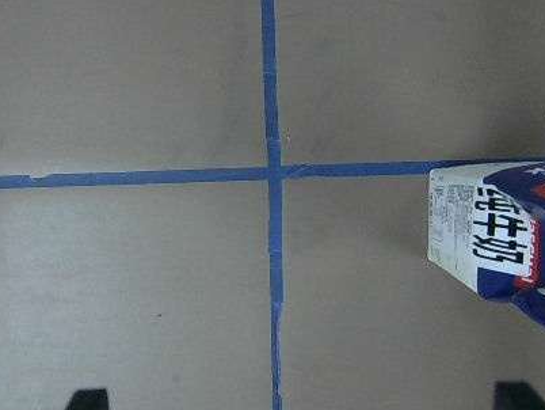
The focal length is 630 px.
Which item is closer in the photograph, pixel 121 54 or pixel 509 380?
pixel 121 54

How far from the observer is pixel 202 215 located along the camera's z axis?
0.491 metres

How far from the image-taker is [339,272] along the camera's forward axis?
498mm

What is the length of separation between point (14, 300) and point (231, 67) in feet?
0.821

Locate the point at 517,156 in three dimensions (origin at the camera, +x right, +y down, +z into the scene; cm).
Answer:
(18.8, -3.7, 49.0)

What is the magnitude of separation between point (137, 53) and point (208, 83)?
5.9 centimetres

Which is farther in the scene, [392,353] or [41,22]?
[392,353]

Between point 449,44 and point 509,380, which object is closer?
point 449,44

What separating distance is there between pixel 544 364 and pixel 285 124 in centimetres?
27.8

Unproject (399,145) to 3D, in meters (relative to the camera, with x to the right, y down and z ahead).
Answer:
(0.097, -0.046, 0.488)

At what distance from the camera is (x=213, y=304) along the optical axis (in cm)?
49.9

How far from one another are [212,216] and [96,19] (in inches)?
6.88

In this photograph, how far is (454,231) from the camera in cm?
42.8

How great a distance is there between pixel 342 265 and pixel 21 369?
0.268m

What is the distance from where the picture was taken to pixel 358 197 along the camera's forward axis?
492 mm

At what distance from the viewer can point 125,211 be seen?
1.604 feet

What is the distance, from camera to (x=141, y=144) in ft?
1.585

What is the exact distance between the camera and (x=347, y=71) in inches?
18.89

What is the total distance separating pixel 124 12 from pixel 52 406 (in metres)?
0.315

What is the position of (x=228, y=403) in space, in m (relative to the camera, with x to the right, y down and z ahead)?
(-0.035, 0.157, 0.509)

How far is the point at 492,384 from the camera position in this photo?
0.511 metres
